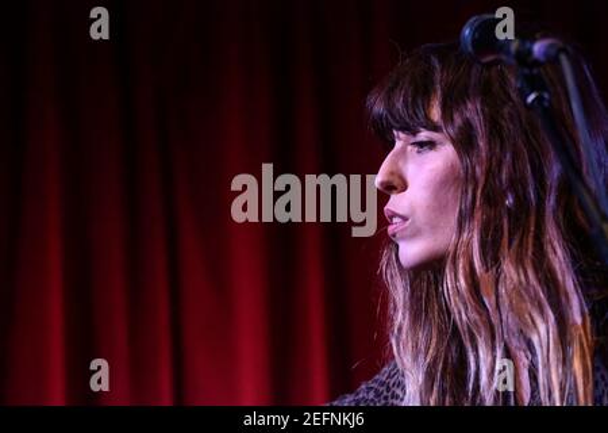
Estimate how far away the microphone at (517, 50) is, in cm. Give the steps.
Edges: (465, 23), (557, 57)
True size across the line of sight: about 7.7 cm
Size in the image = sqrt((557 - 465)^2 + (57 - 23)^2) = 98 px
Focal length: about 3790 px
Distance from the camera = focal length * true size / size in the image = 3790 * 7.7 / 98 = 297.8 cm
